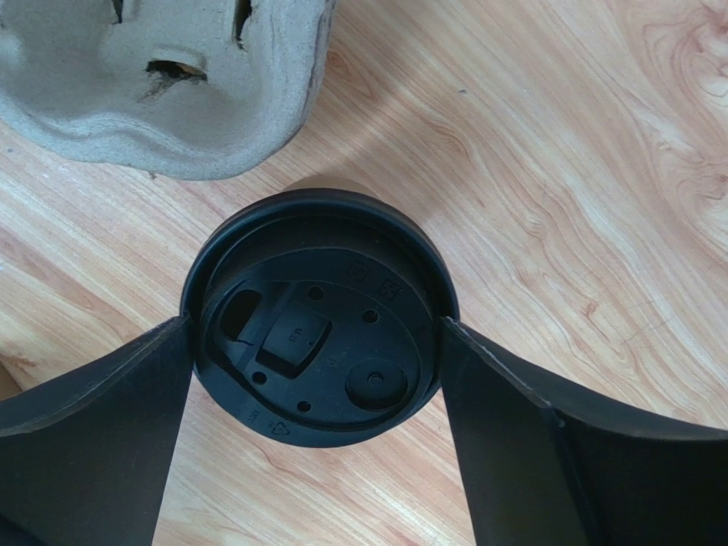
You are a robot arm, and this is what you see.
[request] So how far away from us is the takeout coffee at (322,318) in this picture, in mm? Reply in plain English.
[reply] Looking through the camera, the takeout coffee at (322,318) is about 136 millimetres away.
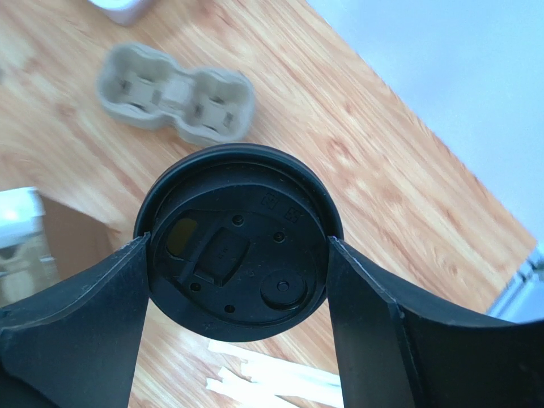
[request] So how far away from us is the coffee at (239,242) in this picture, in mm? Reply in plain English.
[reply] Looking through the camera, the coffee at (239,242) is about 141 millimetres away.
